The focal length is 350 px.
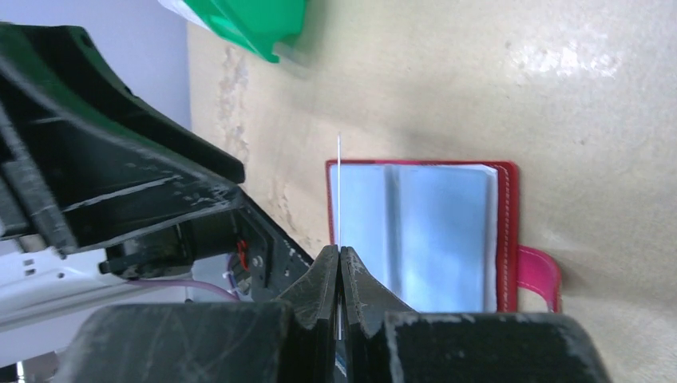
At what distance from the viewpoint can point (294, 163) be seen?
0.34m

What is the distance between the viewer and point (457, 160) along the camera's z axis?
0.19 m

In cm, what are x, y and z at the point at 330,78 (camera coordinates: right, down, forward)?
(-1.1, -9.2, 27.1)

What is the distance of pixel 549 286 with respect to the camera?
0.518 ft

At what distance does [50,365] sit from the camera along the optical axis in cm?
97.6

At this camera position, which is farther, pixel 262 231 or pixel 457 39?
pixel 262 231

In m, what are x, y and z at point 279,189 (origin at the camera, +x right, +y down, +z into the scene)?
(-0.070, -0.007, 0.371)

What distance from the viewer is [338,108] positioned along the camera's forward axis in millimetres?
268

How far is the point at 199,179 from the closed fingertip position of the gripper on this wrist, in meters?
0.09

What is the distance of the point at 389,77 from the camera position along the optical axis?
222 mm

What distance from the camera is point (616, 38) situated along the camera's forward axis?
0.13 m

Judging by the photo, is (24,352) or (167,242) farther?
(24,352)

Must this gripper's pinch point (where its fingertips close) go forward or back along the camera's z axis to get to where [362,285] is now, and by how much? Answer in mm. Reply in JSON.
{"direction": "back", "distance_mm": 53}

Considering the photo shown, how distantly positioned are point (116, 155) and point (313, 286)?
0.414ft

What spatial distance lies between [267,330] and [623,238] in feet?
0.52

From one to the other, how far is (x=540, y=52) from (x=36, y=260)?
1.474 feet

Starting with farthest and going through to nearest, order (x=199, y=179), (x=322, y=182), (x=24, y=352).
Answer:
(x=24, y=352) → (x=322, y=182) → (x=199, y=179)

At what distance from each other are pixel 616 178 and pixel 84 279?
43.7 centimetres

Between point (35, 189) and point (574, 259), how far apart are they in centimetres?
23.7

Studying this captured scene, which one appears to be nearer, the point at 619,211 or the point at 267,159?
the point at 619,211

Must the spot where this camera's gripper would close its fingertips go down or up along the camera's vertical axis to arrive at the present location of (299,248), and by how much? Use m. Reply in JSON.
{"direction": "down", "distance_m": 0.028}

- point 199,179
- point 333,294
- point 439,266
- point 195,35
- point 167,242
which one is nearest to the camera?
point 333,294

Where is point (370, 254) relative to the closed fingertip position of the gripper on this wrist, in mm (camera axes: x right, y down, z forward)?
(20, 16, 101)

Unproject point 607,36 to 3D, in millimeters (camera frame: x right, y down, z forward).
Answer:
(100, -61, 130)

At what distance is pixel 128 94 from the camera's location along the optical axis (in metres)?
0.19

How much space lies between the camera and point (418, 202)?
0.21 metres

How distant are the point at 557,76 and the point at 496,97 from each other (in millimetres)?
28
